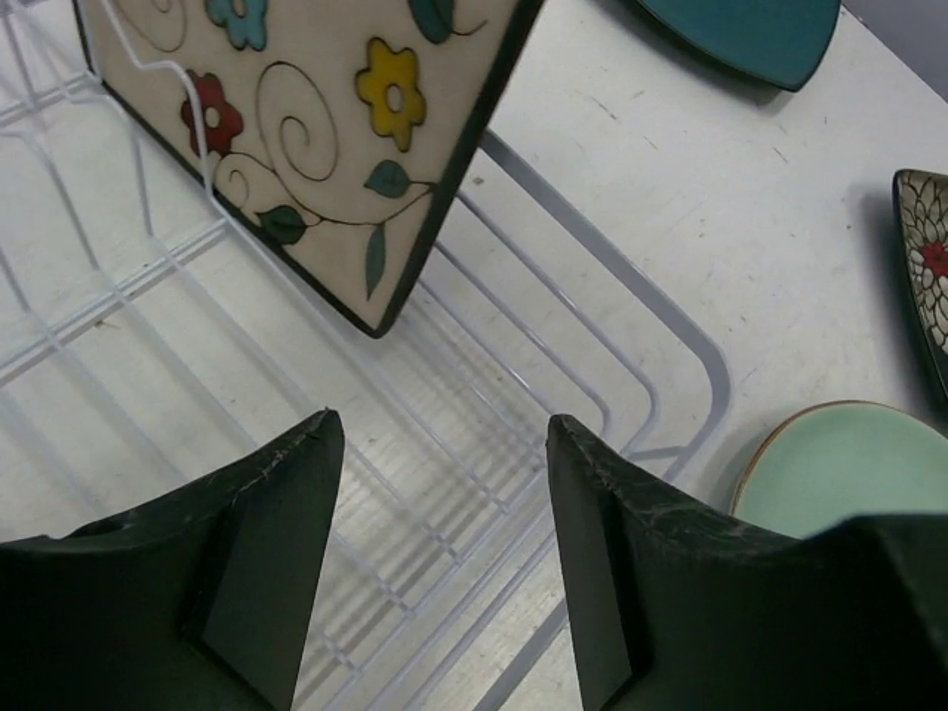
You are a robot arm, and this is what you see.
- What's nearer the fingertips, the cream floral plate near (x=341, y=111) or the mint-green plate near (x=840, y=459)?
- From the fingertips, the nearer of the cream floral plate near (x=341, y=111) and the mint-green plate near (x=840, y=459) is the cream floral plate.
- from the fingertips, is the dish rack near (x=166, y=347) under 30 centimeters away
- yes
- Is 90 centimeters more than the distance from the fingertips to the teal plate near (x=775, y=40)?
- yes
